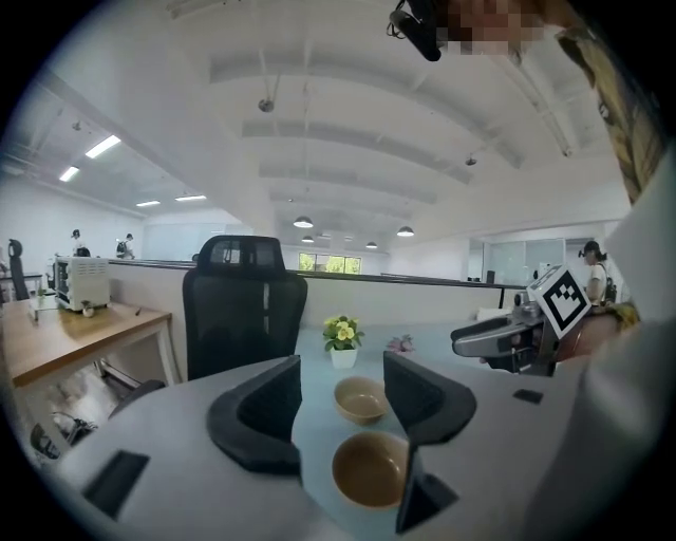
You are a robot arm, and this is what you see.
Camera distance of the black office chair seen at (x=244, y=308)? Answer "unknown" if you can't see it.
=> approx. 0.55 m
